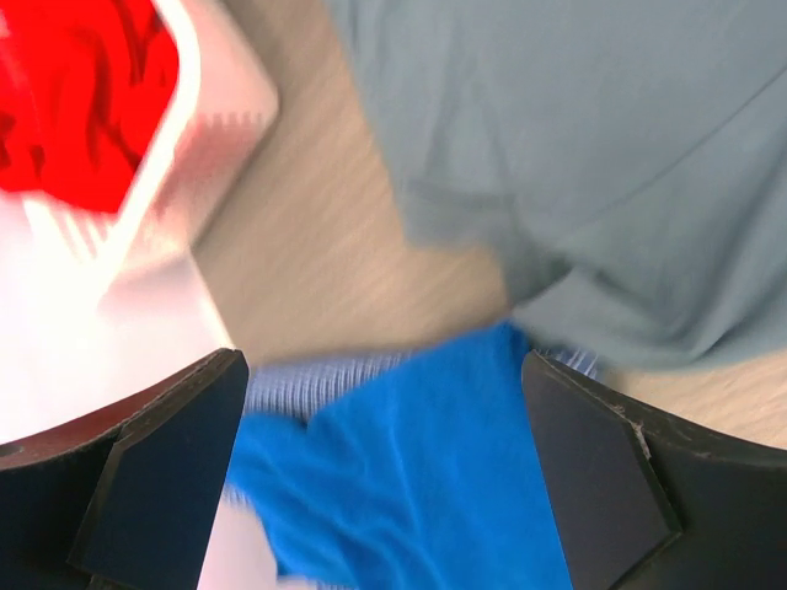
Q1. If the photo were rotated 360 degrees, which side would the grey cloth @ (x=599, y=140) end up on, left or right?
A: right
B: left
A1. A

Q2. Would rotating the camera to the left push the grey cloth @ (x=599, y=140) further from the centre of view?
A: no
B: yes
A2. B

